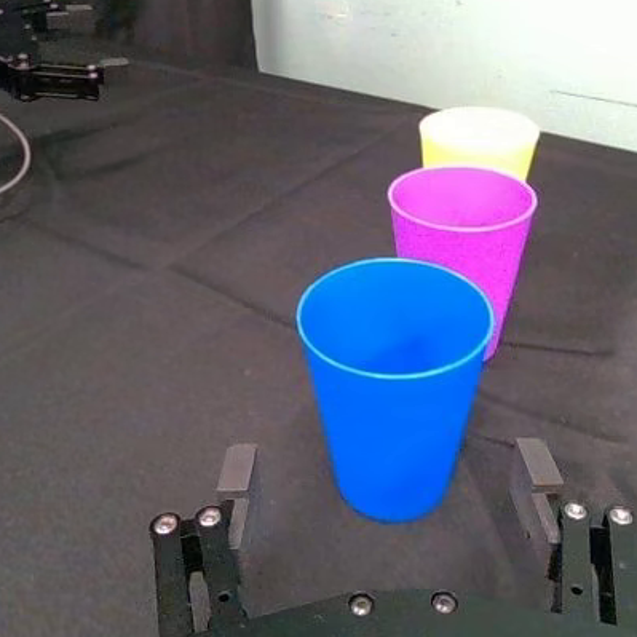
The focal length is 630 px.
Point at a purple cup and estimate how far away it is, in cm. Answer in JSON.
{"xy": [463, 249], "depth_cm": 25.2}
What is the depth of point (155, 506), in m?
0.238
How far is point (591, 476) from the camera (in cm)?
24.7
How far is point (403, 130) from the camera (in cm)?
56.3
